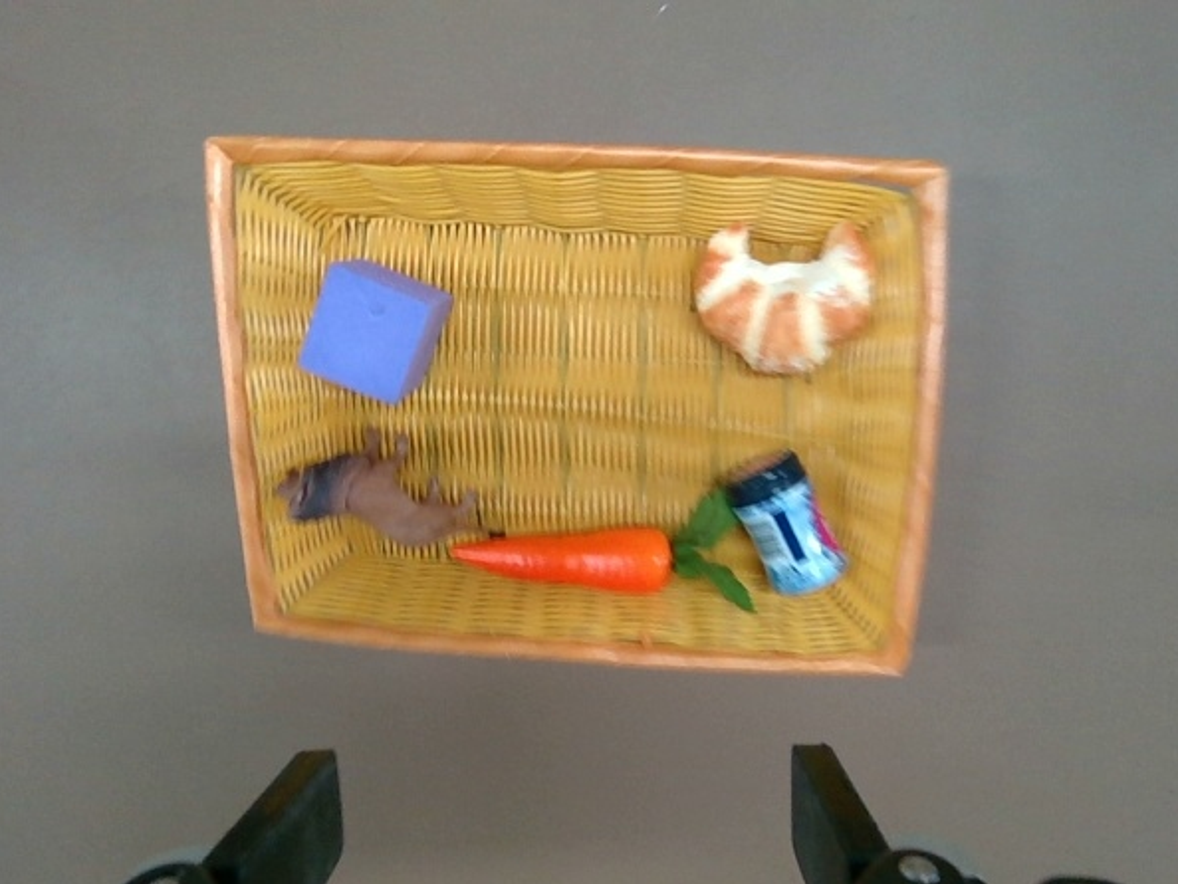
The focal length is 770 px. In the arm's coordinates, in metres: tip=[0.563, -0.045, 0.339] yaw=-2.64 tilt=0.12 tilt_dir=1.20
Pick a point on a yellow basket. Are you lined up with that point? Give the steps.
Yellow basket: pixel (921, 399)
Going straight down, the gripper lands at: (643, 471)
Offset right in the image ~ 0.156 m
Offset up in the image ~ 0.050 m
Image right, in the arm's axes = (cos(yaw), sin(yaw)) = (cos(-2.64), sin(-2.64)) = (-0.877, -0.481)
Image up, in the arm's axes = (-sin(yaw), cos(yaw)) = (0.481, -0.877)
Move = offset right * image right + offset up * image up = 0.156 * (-0.877, -0.481) + 0.050 * (0.481, -0.877) = (-0.113, -0.119) m
New position = tip + move = (0.563, -0.045) + (-0.113, -0.119) = (0.450, -0.164) m
Length of the move = sqrt((-0.113)**2 + (-0.119)**2) = 0.164 m
Lined up (within 0.02 m)? 0.164 >= 0.02, so no
